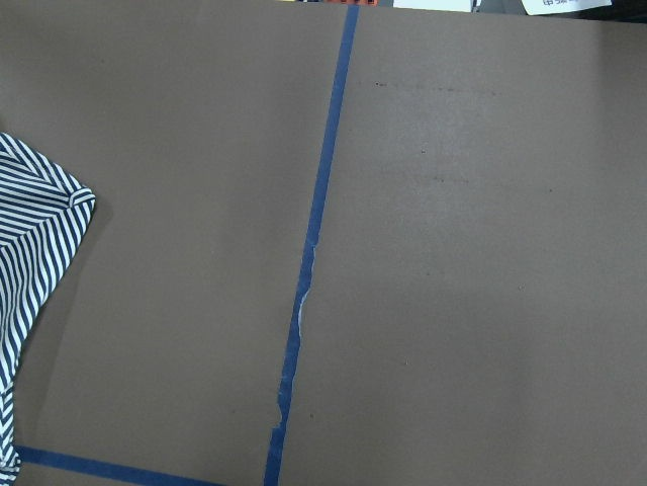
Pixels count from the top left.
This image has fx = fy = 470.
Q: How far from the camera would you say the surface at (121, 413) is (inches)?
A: 13.1 inches, roughly.
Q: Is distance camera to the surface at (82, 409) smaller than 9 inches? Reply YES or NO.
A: NO
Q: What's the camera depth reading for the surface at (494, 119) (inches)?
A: 14.7 inches from the camera.
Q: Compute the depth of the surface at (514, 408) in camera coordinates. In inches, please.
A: About 12.4 inches from the camera.
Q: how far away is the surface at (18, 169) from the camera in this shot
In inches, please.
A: Approximately 15.3 inches.
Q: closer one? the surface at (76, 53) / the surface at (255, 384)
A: The surface at (255, 384) is in front.
